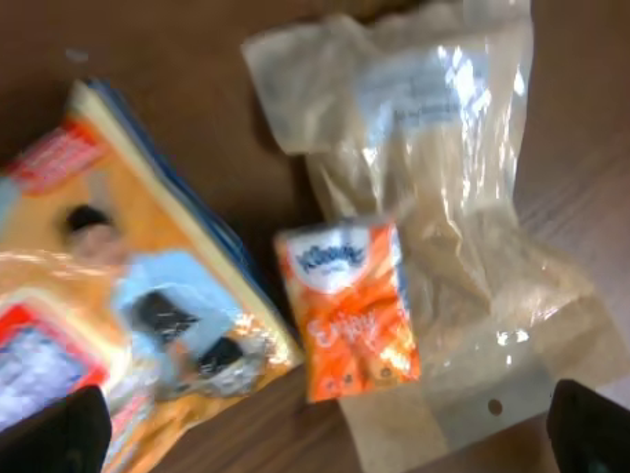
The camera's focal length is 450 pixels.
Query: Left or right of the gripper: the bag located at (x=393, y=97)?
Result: right
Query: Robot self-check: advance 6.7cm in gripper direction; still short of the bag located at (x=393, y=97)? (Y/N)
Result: Y
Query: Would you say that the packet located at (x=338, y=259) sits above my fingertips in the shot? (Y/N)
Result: Y
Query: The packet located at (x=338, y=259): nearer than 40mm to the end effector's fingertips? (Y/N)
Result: N
